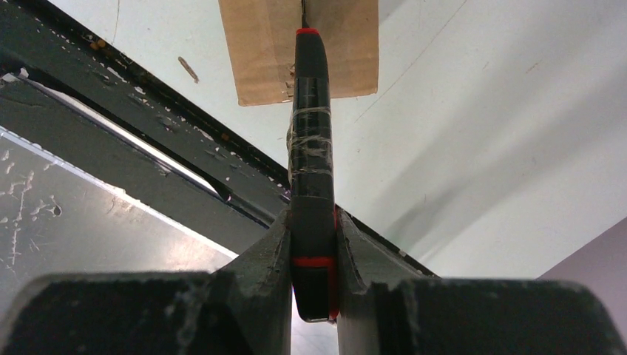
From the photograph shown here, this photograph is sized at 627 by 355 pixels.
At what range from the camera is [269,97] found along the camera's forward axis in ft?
0.703

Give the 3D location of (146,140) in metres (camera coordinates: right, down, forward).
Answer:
(-0.186, -0.041, 0.346)

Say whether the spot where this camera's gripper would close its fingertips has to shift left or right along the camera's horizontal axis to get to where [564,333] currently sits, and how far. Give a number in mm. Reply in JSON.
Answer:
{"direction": "right", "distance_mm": 25}

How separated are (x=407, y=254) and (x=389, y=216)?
0.086 meters

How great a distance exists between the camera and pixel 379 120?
363 mm

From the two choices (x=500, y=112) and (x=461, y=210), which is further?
(x=461, y=210)

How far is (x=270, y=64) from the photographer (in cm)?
20.4

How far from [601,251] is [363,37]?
57.1 cm

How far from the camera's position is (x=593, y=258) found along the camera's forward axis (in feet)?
1.696

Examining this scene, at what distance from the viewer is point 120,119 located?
0.332 metres

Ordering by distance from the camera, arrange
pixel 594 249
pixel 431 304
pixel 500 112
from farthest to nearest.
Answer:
1. pixel 594 249
2. pixel 500 112
3. pixel 431 304

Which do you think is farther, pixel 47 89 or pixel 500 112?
pixel 500 112

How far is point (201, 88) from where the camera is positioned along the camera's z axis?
325mm

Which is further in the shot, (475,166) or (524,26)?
(475,166)

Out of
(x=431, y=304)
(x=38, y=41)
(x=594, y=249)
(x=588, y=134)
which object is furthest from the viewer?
(x=594, y=249)

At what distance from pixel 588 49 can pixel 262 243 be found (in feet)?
1.428

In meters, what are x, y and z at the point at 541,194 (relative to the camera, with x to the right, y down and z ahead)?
(0.316, 0.023, 0.442)

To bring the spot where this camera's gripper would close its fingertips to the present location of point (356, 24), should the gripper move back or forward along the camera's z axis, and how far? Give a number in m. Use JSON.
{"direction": "forward", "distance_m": 0.048}

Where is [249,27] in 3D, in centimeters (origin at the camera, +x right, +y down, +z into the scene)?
(-4.1, -9.2, 19.4)

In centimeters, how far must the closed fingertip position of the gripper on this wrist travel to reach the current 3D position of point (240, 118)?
22.7

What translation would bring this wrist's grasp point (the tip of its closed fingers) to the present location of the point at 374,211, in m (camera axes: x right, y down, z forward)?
(0.078, 0.027, 0.276)

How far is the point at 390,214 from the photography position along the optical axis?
16.94 inches

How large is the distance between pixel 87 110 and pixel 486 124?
17.41 inches

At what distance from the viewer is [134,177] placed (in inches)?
14.13

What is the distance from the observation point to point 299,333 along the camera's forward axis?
52.5 centimetres

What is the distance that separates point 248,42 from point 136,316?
194 millimetres

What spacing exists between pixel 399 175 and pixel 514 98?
0.159m
